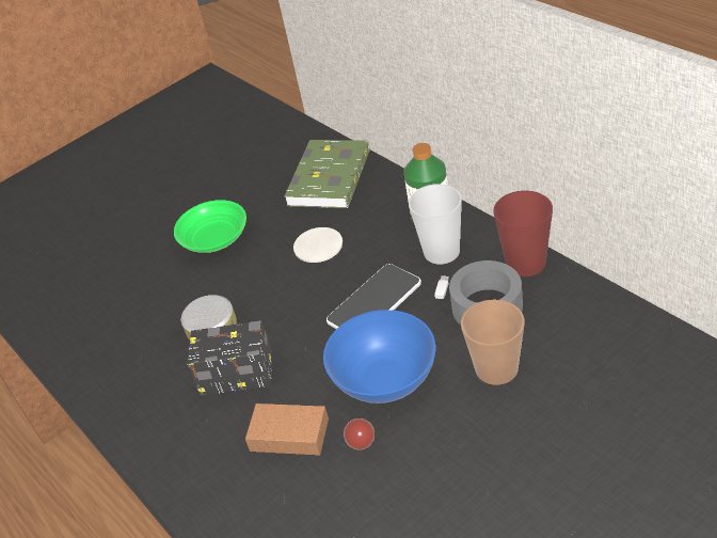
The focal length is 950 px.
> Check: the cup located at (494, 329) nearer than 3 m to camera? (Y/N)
Y
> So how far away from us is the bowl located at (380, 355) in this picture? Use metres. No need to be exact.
1.4 m
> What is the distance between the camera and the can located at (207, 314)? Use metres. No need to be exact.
1.5 m
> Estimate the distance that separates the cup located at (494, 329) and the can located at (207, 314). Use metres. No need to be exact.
0.5 m
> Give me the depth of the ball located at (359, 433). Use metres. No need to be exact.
1.3 m
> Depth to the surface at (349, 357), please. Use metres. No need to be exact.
1.4 m
